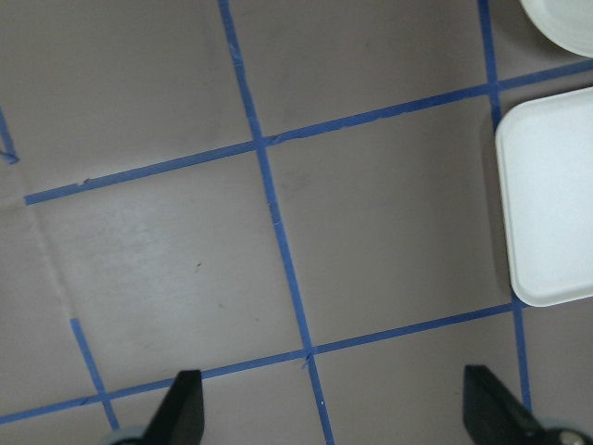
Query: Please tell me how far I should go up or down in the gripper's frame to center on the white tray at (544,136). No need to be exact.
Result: You'd move 4 inches up.
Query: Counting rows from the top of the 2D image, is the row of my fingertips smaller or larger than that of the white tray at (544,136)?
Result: The row number is larger for the fingertips.
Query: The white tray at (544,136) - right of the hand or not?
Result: yes
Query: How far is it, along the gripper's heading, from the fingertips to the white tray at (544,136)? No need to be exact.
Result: 11 inches ahead.
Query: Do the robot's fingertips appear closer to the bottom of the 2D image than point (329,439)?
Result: No.
